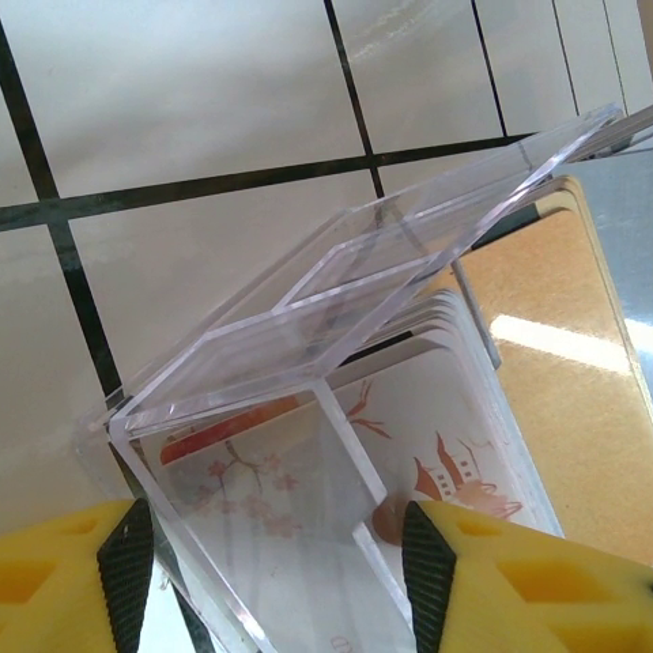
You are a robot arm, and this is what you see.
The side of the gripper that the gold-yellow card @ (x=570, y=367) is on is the right.
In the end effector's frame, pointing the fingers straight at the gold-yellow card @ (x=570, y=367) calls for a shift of 56 mm to the right and 20 mm up.
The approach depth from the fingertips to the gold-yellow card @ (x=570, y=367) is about 20 mm.
